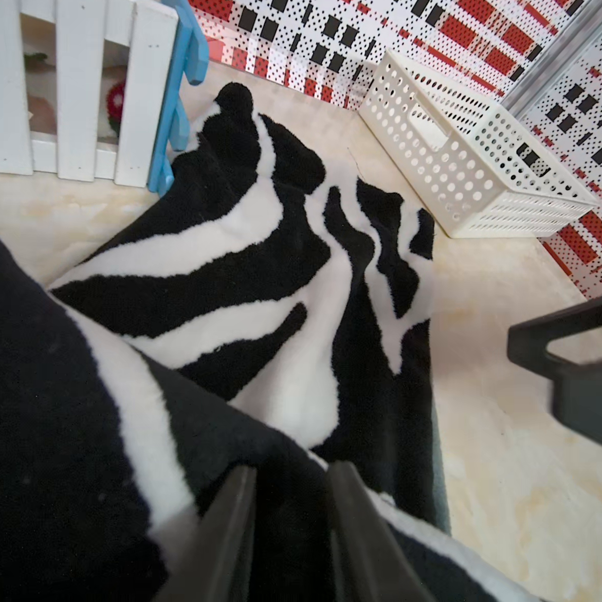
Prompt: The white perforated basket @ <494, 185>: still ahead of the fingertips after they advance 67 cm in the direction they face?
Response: no

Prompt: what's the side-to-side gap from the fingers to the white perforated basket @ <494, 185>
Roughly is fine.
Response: My estimate is 22 cm right.

